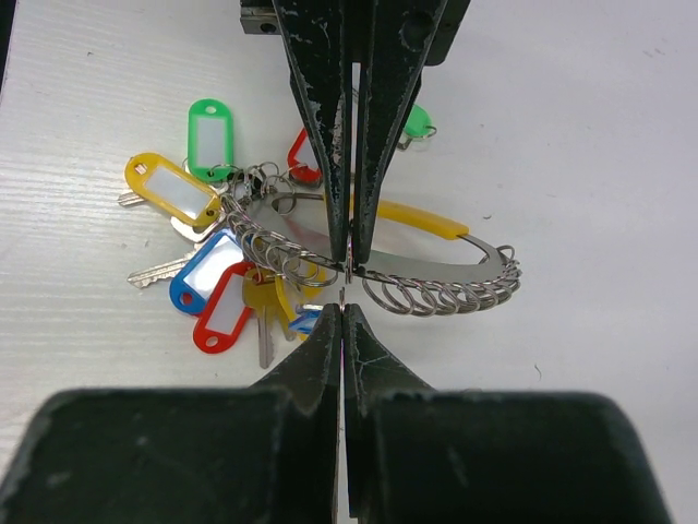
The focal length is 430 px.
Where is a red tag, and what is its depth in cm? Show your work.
Location: (224, 317)
Edge pixels: (209, 298), (249, 318)
Span in the image = √((249 − 209)² + (318 − 298)²) = 45 px
Actual span ≈ 2.2 cm
Depth = focal length × actual span / span in the image = 430 × 2.2 / 45 = 21.0 cm
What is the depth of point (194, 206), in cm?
21.5
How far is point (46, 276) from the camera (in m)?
0.191
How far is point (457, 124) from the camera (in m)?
0.282
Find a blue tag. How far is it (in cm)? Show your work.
Location: (192, 286)
Edge pixels: (192, 259), (217, 281)
Span in the image = √((217 − 192)² + (281 − 259)²) = 33 px
Actual span ≈ 1.6 cm
Depth = focal length × actual span / span in the image = 430 × 1.6 / 33 = 20.8 cm
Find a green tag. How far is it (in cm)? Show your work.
Location: (209, 147)
Edge pixels: (188, 140), (232, 140)
Span in the image = 232 − 188 = 44 px
Actual span ≈ 2.3 cm
Depth = focal length × actual span / span in the image = 430 × 2.3 / 44 = 22.5 cm
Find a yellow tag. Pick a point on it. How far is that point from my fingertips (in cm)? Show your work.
Where the fingertips would meet: pixel (343, 311), depth ≈ 14.9 cm
Yellow tag: pixel (154, 177), depth ≈ 21.0 cm
Forward = object depth − fingertip depth = 21.0 − 14.9 = 6.1 cm
Right of the fingertips ≈ -9.5 cm
Down from the fingertips ≈ -5.9 cm
Total distance = √(forward² + right² + down²) = √(6.1² + (-9.5)² + (-5.9)²) = 12.7 cm
